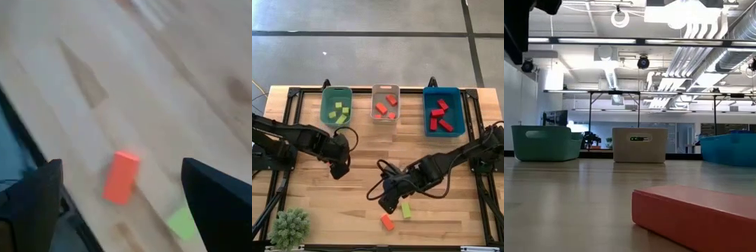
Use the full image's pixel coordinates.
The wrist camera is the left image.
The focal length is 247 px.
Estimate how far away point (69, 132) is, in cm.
35.0
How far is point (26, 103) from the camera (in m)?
0.378
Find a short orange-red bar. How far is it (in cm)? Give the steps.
Position in the image: (120, 176)
Opposite edges: (114, 202), (129, 153)
Span in the image = sqrt((129 - 114)^2 + (202 - 153)^2) = 51 px
Real span ≈ 6.7 cm
Depth = focal length * real span / span in the image = 247 * 6.7 / 51 = 32.4 cm
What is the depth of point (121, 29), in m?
0.311
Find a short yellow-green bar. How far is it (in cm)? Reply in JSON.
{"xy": [182, 222], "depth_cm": 27.5}
